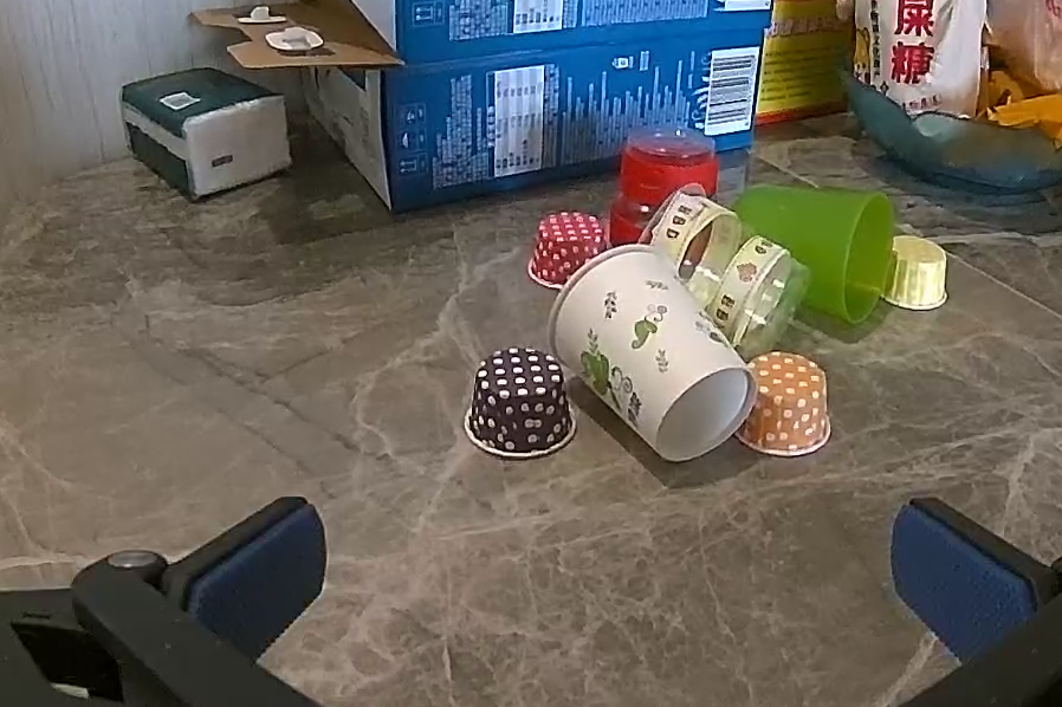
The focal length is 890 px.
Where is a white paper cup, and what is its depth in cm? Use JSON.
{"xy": [629, 326], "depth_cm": 36.9}
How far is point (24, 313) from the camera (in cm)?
45.0
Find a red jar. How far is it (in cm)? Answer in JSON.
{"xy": [662, 162], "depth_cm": 49.1}
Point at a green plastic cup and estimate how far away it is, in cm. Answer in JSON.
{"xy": [840, 237], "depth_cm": 44.5}
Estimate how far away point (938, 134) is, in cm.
60.0
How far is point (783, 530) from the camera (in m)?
0.34
